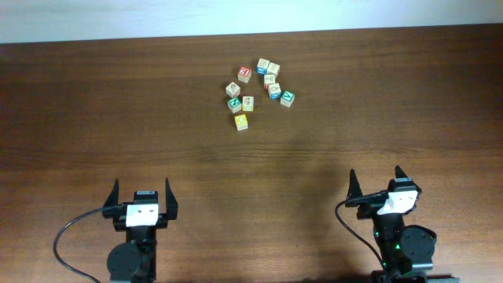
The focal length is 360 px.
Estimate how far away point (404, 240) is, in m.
0.603
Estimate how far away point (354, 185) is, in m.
0.730
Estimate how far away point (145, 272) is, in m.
0.631
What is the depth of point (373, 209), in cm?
69.7
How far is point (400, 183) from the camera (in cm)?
76.8
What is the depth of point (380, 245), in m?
0.692
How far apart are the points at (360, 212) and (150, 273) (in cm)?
42.3
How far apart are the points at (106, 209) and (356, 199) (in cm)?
48.4
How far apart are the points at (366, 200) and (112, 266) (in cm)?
47.6
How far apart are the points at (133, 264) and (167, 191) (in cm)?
18.5
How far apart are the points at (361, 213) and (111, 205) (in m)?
0.492
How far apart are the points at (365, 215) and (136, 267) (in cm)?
44.9
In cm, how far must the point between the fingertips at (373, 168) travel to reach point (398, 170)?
5.0
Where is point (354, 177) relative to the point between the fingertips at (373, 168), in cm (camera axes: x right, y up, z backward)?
-5.0, -1.6, 2.7
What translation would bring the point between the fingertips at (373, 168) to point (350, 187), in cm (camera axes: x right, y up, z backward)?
-5.2, -3.9, 0.9
